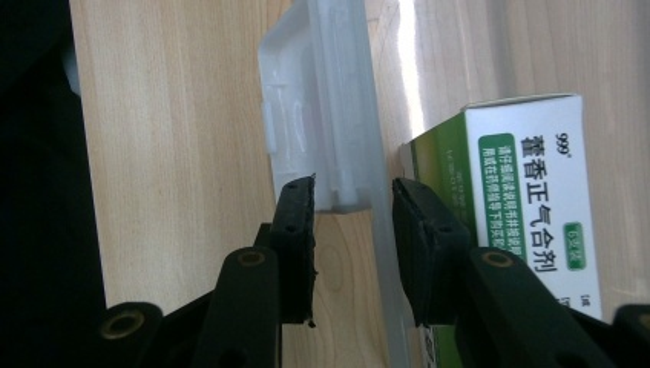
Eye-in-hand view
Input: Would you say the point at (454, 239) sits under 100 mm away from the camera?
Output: yes
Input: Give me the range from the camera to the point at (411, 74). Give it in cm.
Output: I'd estimate 17.7 cm.
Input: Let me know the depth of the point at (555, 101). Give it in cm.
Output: It's about 8.1 cm away.
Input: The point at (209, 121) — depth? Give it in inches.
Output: 7.2 in from the camera.
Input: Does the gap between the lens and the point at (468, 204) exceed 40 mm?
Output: yes
